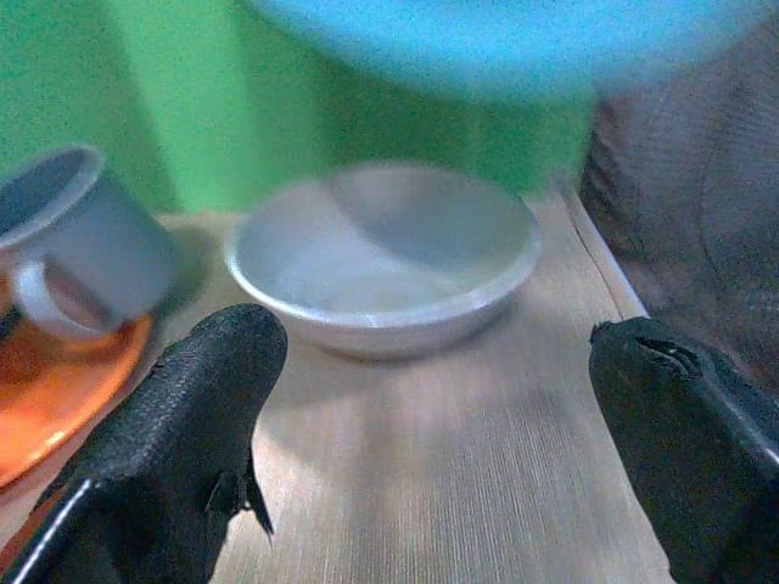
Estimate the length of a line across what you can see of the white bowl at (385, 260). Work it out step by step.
Real span ≈ 15.4 cm
Endpoints: (227, 260), (537, 260)
Apparent span = 537 − 227 = 310 px
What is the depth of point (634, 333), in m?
0.086
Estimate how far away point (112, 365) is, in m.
0.256
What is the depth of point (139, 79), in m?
0.335
